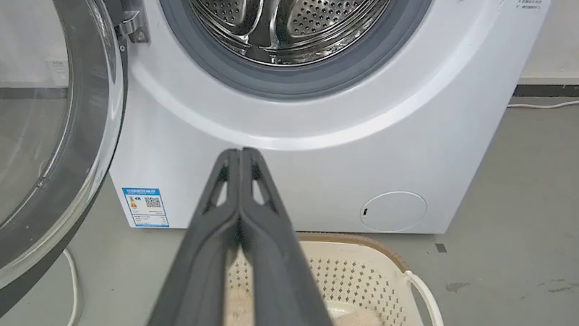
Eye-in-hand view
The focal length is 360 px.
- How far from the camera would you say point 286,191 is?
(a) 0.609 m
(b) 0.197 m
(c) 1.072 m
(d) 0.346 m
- (a)
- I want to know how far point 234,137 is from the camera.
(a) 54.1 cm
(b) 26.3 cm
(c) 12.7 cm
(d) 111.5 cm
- (a)
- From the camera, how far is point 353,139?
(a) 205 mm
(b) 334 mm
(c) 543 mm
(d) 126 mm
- (c)
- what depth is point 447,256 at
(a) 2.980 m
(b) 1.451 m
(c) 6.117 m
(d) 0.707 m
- (d)
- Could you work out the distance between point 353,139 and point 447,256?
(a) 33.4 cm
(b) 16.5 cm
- (a)
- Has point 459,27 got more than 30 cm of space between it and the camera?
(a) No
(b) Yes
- (b)
